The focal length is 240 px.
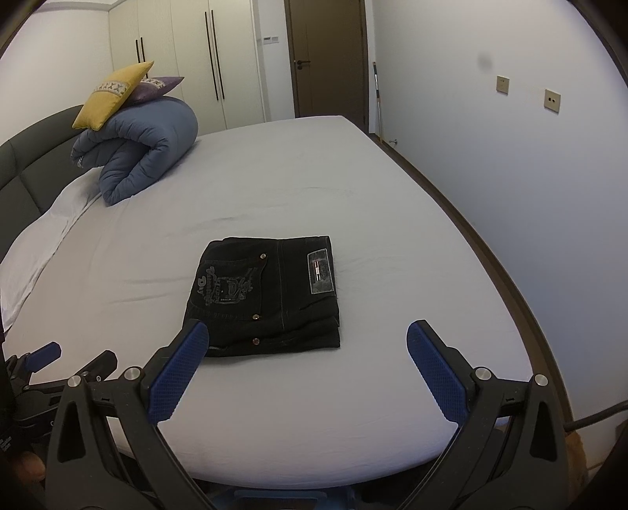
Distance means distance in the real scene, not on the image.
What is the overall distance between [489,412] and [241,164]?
973mm

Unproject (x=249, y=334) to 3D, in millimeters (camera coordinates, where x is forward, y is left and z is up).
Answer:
(321, 83, -111)

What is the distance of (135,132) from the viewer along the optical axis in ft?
2.38

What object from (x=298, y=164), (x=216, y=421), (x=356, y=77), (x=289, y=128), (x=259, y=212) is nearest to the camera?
(x=216, y=421)

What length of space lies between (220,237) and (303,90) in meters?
2.57

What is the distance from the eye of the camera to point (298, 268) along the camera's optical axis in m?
0.41

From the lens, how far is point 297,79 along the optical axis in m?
2.23

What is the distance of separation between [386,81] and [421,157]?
40.88 inches

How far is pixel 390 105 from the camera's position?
2129 mm

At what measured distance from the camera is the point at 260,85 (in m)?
1.91

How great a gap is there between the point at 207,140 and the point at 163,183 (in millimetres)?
585

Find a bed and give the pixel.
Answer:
(314,188)

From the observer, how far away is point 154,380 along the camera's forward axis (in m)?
0.07

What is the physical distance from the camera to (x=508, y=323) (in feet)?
1.00

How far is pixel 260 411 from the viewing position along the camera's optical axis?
0.879ft

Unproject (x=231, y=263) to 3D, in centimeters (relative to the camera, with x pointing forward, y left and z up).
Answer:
(43.1, 14.1, -1.5)

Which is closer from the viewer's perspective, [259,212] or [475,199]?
[259,212]

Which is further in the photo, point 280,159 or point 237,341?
point 280,159
